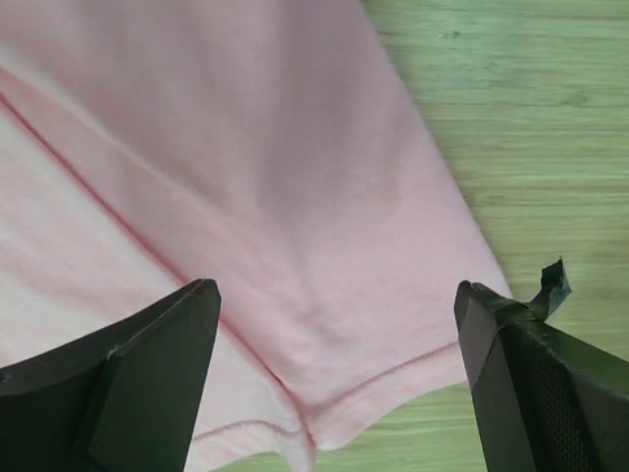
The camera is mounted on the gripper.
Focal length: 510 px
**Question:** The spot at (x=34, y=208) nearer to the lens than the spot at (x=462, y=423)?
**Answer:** Yes

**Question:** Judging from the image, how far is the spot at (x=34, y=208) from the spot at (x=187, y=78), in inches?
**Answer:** Roughly 2.9 inches

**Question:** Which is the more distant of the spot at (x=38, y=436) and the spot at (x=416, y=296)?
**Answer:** The spot at (x=416, y=296)

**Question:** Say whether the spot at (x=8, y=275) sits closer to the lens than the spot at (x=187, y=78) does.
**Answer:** No

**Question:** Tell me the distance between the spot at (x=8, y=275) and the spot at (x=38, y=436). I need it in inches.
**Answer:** Roughly 6.1 inches

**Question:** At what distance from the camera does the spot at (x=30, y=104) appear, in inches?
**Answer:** Roughly 6.4 inches

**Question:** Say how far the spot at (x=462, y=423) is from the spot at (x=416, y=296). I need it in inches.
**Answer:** Roughly 4.0 inches

